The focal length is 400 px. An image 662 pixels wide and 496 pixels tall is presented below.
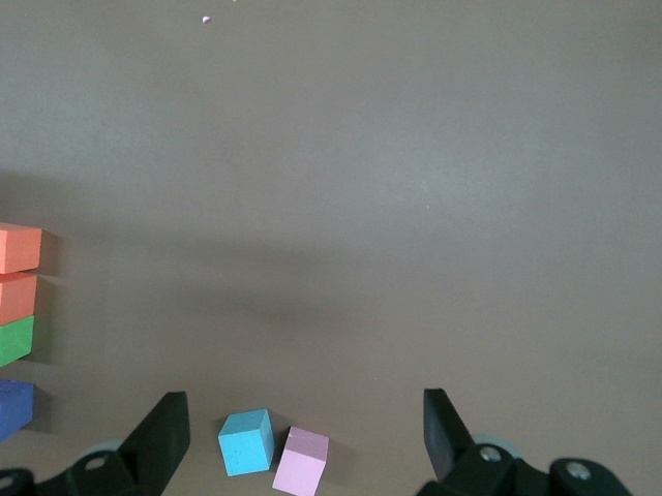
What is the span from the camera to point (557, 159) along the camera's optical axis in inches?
20.95

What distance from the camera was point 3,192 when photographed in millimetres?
579

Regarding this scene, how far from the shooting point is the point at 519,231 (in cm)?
54.5

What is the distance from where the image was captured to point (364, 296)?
56.6 cm

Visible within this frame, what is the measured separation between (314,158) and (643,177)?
441 mm

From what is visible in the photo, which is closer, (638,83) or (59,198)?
(638,83)

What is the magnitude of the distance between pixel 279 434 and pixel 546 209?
500mm

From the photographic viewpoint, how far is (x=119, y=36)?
0.55 meters

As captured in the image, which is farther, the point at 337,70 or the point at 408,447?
the point at 408,447

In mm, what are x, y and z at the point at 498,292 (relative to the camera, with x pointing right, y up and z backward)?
(229, -60, -555)

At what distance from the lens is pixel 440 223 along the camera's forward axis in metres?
0.55

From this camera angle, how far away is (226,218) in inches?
22.26

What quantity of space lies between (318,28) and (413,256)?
0.33 metres

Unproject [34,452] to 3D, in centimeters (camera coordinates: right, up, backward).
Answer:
(-46.9, -31.8, -62.3)

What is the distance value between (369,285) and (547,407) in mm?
311

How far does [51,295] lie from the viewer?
593 mm
